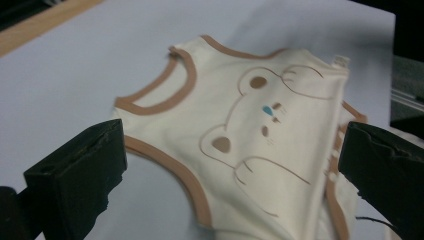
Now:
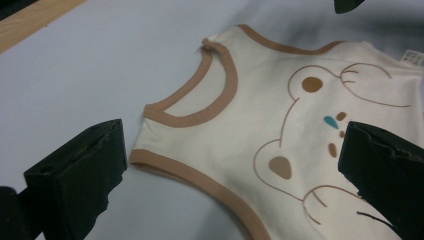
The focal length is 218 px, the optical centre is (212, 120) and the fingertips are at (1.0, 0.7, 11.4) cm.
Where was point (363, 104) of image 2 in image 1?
[296, 97]
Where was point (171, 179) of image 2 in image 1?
[132, 153]
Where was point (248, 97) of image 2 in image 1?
[203, 92]
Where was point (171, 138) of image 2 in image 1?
[136, 123]
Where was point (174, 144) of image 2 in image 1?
[138, 127]
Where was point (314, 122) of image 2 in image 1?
[255, 111]
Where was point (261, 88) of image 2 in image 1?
[215, 85]
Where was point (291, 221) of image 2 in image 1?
[222, 182]
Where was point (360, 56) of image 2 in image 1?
[299, 60]
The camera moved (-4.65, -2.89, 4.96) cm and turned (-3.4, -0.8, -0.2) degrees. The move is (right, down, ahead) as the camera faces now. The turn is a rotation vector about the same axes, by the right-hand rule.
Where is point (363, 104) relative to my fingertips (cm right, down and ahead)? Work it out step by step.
Match in image 1: (296, 97)
Lens distortion: small
Without the rotation = (296, 97) rotated by (3.4, 0.8, 0.2) degrees = (300, 84)
Disparity in x = 300 - 363 = -63 px
Pixels from centre = 300 - 212 = 88 px
Depth = (focal length × move right - pixels from centre × move ahead) / disparity = (218 × (-4.65) - 88 × 4.96) / (-63) = (-1013.7 - 436.48) / (-63) = -1450.18 / (-63) = 23.0 cm
Right of the camera ≈ 16.2 cm
Down from the camera ≈ -1.7 cm
Offset = (right, down, depth) - fingertips = (16.2, -1.7, 23.0) - (1.0, 0.7, 11.4) = (15.2, -2.4, 11.6) cm
Is that point where the fingertips would close? no
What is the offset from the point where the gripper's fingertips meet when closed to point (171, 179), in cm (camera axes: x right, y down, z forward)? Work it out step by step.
Match in image 1: (132, 153)
Lens distortion: small
Without the rotation = (132, 153) rotated by (3.4, 0.8, 0.2) degrees = (136, 139)
Disparity in y = 139 - 179 = -40 px
Pixels from centre = 139 - 120 = 19 px
Depth = (focal length × move down - pixels from centre × move ahead) / disparity = (218 × (-2.89) - 19 × 4.96) / (-40) = (-630.02 - 94.24) / (-40) = -724.26 / (-40) = 18.1 cm
Right of the camera = (x - centre x) × depth / focal length = (171 - 212) × 18.1 / 218 = -3.4 cm
Down from the camera = (y - centre y) × depth / focal length = (179 - 120) × 18.1 / 218 = 4.9 cm
Offset = (right, down, depth) - fingertips = (-3.4, 4.9, 18.1) - (1.0, 0.7, 11.4) = (-4.4, 4.2, 6.7) cm
Is that point where the fingertips would close? no
